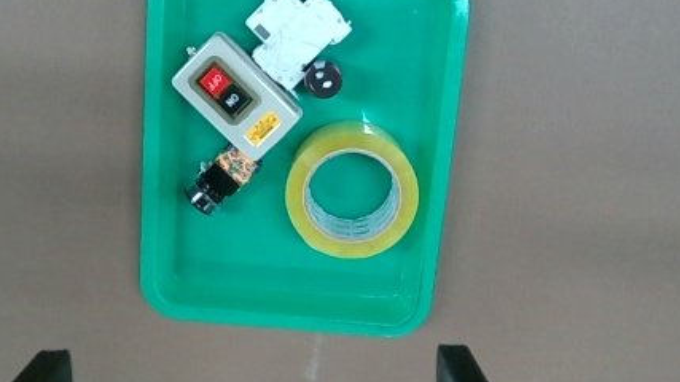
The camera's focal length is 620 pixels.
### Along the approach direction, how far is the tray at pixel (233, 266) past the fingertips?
~41.0 cm

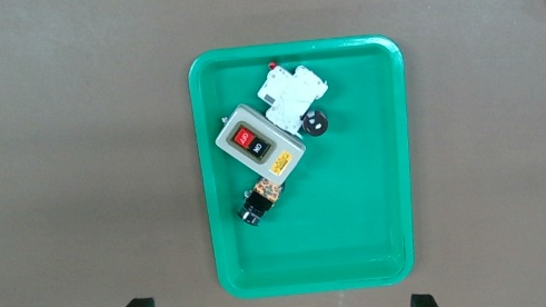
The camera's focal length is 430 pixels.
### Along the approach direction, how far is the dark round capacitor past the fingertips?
~35.7 cm

